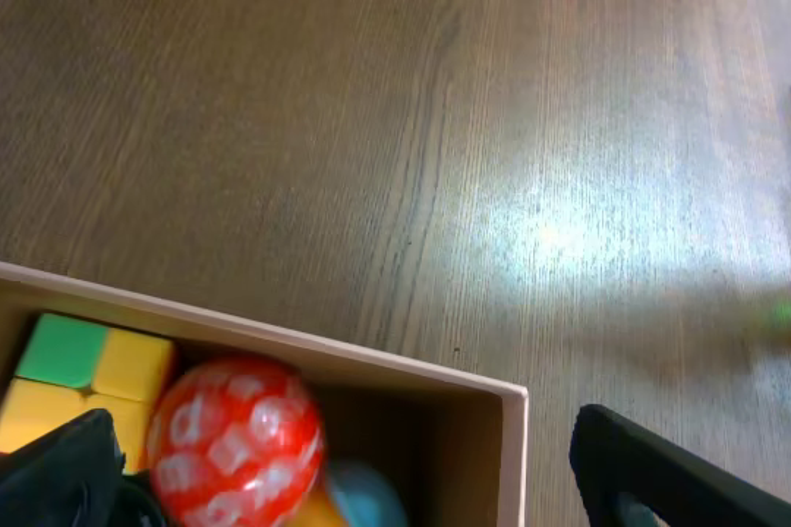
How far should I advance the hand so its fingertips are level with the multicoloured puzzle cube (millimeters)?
71
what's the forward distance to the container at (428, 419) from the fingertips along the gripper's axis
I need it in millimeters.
111
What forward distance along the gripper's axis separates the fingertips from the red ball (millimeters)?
52
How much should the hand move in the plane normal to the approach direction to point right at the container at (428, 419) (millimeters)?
right 40; down 104
